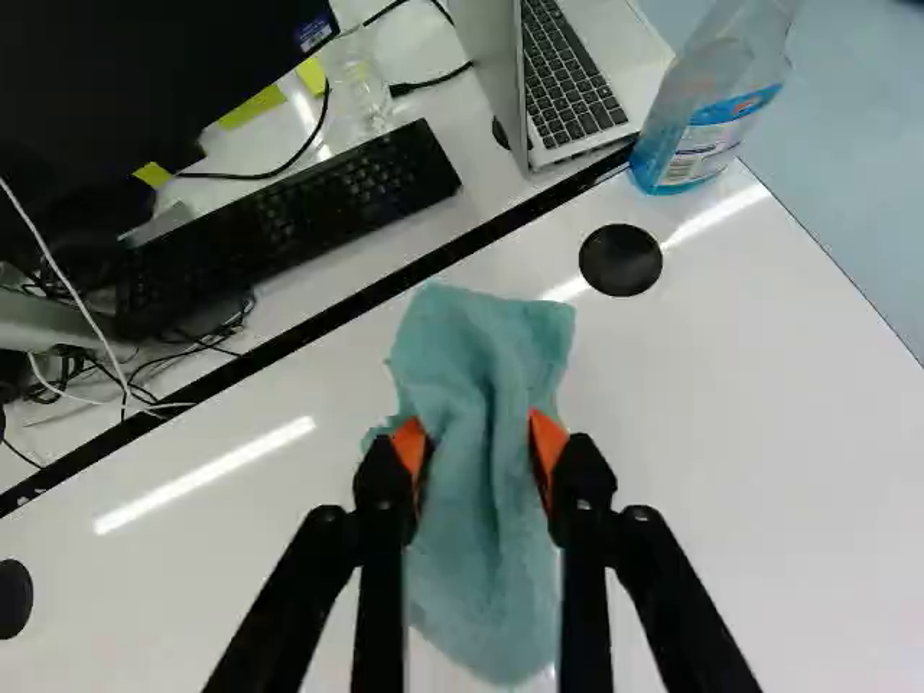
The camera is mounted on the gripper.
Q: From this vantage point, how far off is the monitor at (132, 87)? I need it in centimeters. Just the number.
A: 26.6
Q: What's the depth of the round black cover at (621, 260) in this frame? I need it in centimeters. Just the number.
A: 38.5
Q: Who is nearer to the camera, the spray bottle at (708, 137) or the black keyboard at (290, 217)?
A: spray bottle
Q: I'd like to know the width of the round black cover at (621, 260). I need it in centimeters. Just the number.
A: 9.0
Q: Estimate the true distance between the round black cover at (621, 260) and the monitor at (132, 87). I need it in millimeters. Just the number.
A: 469
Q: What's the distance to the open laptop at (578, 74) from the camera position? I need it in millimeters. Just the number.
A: 420
